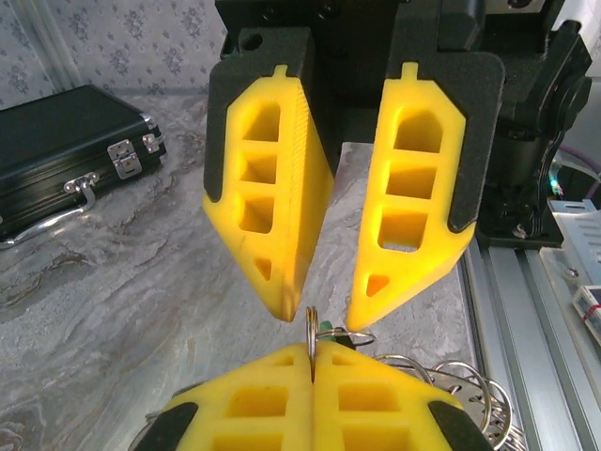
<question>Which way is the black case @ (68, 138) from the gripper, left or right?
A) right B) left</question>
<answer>B</answer>
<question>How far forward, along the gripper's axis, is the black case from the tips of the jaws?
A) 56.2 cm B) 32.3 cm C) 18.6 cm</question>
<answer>B</answer>
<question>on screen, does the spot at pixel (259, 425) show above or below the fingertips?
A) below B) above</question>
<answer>A</answer>
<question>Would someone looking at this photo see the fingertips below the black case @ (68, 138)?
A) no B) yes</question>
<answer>B</answer>
